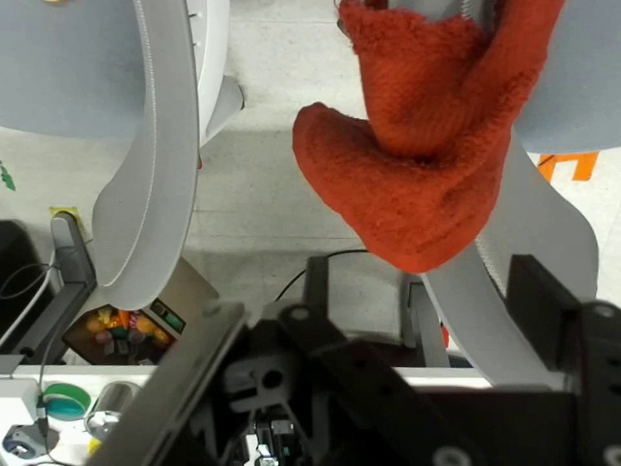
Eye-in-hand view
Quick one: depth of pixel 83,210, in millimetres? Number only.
1450
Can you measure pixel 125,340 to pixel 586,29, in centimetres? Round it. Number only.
134
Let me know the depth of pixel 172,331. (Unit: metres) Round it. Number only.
1.33
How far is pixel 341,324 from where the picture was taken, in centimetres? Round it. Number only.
152
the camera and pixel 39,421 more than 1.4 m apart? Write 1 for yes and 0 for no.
0
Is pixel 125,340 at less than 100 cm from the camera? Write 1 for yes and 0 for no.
0
